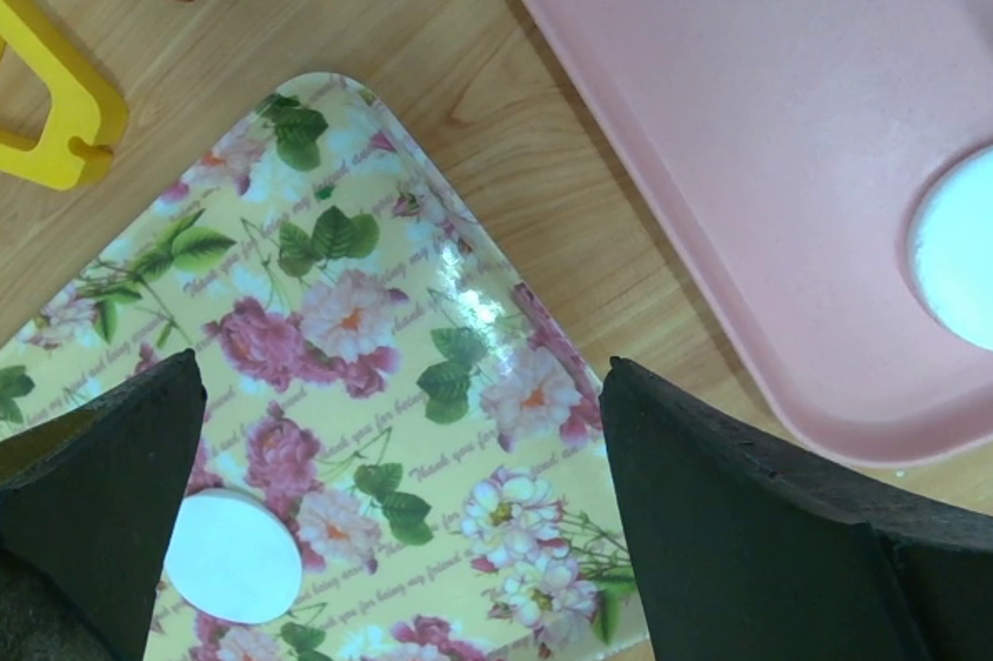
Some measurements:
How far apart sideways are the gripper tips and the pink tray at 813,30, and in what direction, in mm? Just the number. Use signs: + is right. 110
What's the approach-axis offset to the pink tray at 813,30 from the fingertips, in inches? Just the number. 3.7
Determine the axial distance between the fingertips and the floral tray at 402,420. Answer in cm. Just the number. 4.0
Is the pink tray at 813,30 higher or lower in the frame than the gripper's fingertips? Higher
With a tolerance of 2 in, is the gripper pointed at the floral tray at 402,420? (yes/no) No
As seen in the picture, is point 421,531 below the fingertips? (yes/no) Yes
